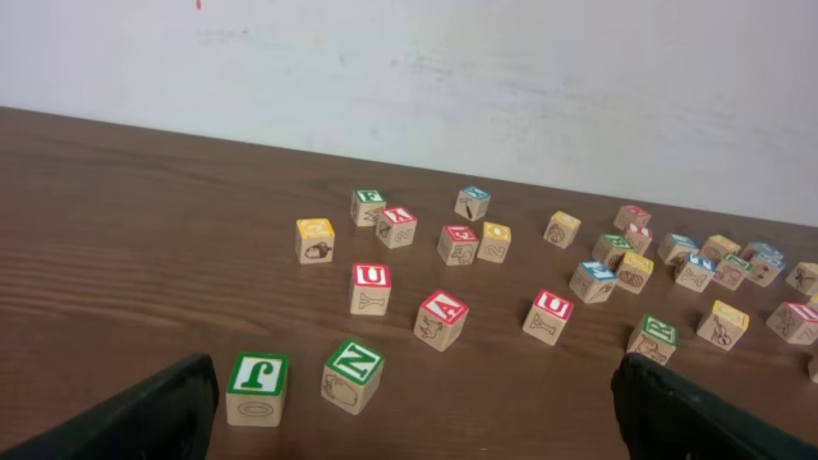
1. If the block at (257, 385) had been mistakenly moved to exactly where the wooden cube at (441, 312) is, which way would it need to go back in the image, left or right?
left
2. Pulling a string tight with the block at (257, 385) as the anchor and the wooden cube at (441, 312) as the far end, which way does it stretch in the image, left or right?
right
